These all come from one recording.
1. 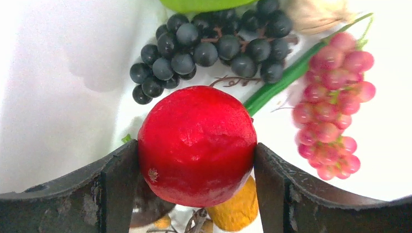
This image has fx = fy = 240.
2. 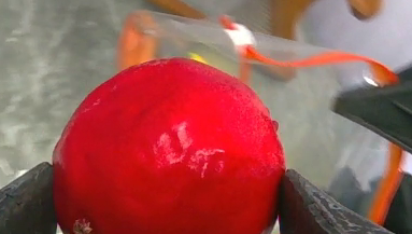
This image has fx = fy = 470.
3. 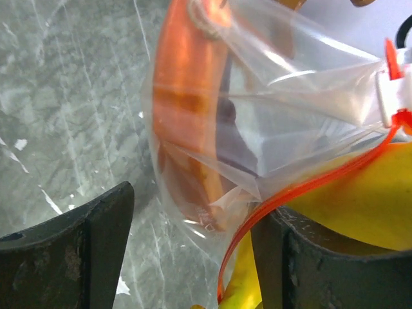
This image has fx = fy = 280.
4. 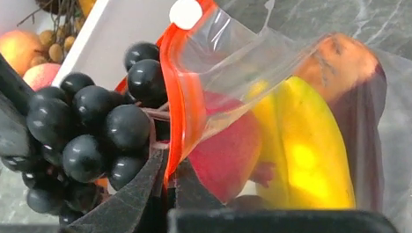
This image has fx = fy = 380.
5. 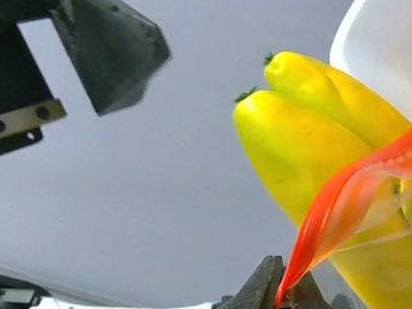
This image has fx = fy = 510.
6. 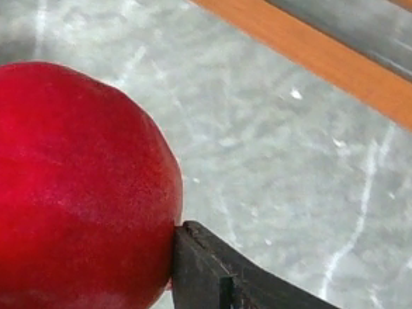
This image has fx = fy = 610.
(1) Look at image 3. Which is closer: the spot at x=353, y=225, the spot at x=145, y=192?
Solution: The spot at x=353, y=225.
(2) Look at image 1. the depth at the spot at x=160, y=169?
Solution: ~121 mm.
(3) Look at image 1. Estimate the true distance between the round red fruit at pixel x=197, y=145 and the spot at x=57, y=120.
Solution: ~166 mm.
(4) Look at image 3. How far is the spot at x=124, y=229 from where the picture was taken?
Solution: ~130 mm.
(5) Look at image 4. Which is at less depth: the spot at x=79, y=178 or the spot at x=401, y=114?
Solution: The spot at x=79, y=178.
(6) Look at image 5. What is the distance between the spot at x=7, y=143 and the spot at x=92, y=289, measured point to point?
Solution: ~628 mm.
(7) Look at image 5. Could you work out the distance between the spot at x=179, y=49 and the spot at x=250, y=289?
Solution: ~584 mm.
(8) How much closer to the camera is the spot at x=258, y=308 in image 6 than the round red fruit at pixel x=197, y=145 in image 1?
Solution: 31 mm.
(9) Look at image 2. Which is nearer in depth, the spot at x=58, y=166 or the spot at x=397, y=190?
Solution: The spot at x=58, y=166.
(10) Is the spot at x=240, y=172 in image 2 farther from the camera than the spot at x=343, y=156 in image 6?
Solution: No.
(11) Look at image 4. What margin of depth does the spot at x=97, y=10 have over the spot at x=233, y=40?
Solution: ~106 mm.
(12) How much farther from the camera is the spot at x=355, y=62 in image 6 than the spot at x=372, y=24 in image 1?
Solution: 115 mm.
